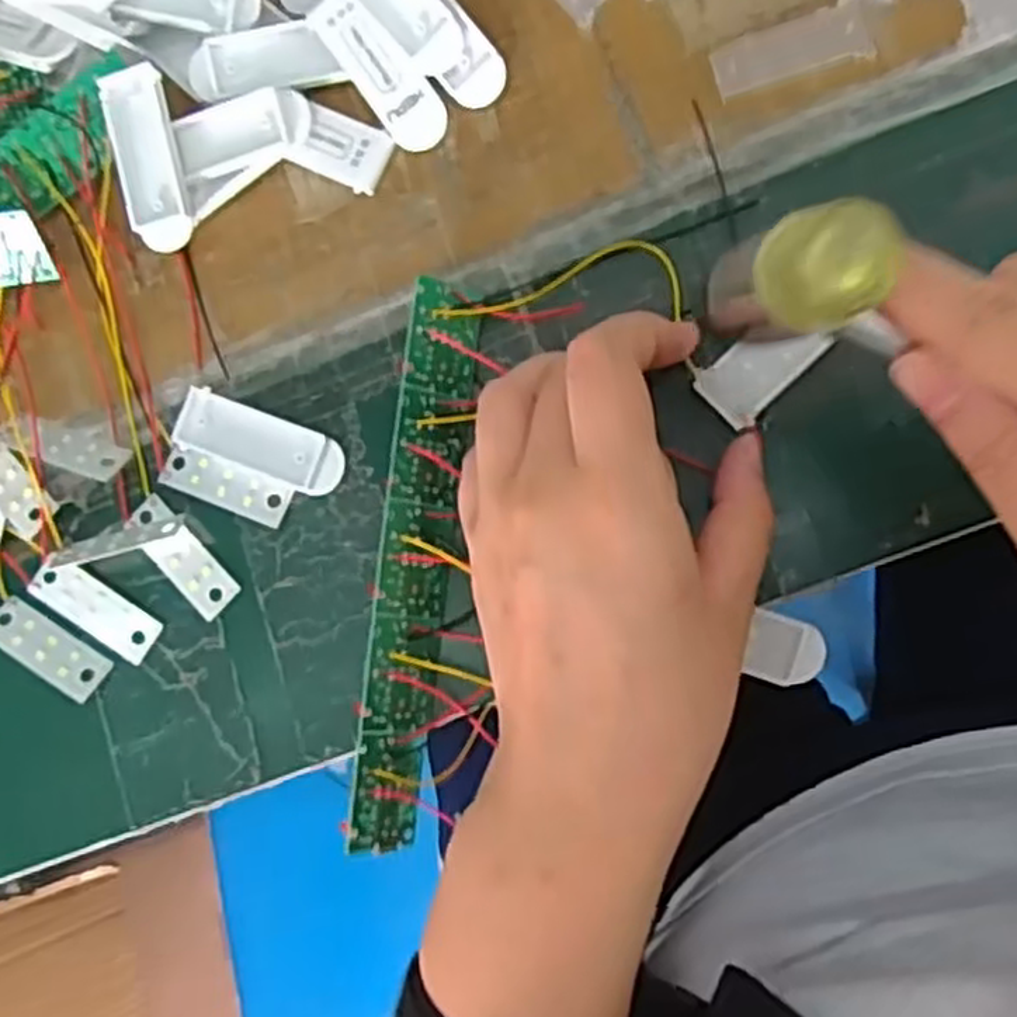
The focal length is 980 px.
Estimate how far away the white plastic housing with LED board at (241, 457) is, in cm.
32.5
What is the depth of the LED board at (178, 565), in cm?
32.6
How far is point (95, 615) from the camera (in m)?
0.326
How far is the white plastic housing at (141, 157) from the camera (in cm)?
32.3
